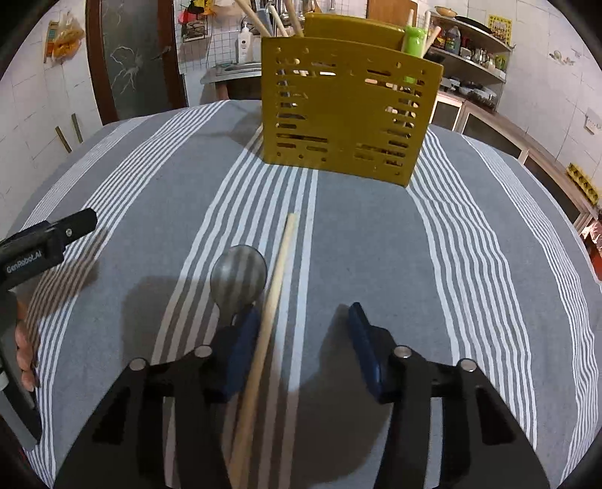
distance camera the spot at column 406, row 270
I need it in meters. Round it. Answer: 0.15 meters
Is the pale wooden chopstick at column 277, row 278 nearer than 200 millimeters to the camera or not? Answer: Yes
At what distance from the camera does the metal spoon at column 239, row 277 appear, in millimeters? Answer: 130 millimeters
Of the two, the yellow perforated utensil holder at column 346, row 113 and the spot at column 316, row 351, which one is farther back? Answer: The yellow perforated utensil holder at column 346, row 113
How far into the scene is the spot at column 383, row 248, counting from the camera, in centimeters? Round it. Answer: 16 centimeters
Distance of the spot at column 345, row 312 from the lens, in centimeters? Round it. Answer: 13 centimeters
